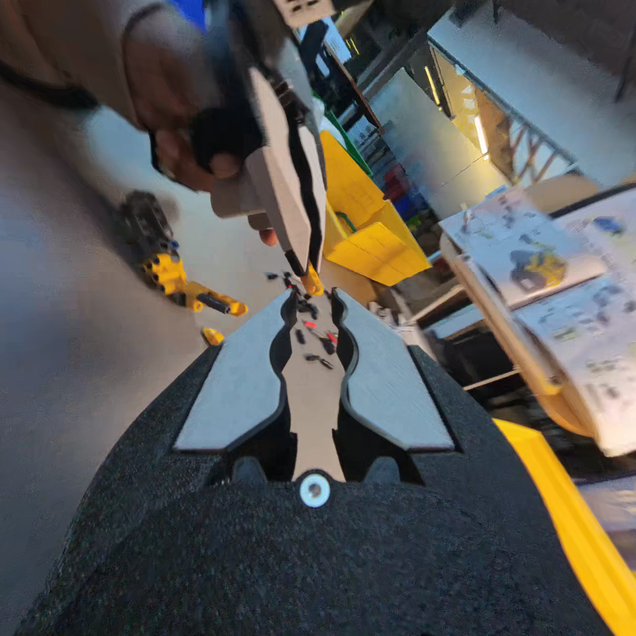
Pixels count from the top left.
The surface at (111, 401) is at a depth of 13.2 centimetres.
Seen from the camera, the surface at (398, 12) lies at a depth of 495.1 centimetres.
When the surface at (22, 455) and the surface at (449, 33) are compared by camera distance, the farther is the surface at (449, 33).
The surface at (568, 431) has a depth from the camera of 159.8 centimetres.
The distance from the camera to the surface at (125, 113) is 18.5 centimetres.
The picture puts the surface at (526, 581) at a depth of 4.1 centimetres.
